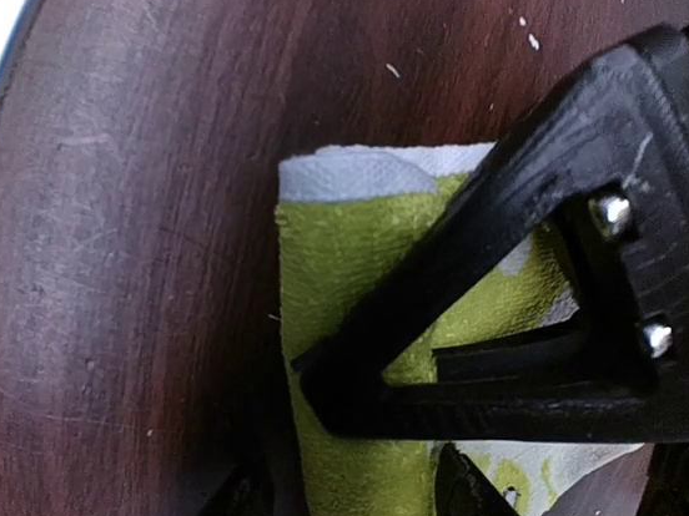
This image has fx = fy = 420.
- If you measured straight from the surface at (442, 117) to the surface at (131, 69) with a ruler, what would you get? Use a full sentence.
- Measured in 3D, the distance from the surface at (442, 117) to the surface at (131, 69) is 74 mm.
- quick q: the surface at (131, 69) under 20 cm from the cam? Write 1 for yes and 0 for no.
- 1
